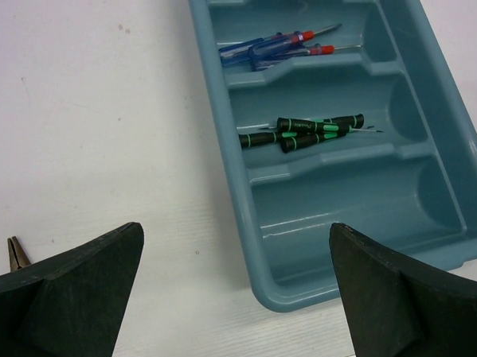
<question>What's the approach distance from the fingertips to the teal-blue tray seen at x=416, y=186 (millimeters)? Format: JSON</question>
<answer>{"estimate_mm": 184}</answer>
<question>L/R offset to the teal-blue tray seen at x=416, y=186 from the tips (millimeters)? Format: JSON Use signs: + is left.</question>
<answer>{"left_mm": -228}</answer>
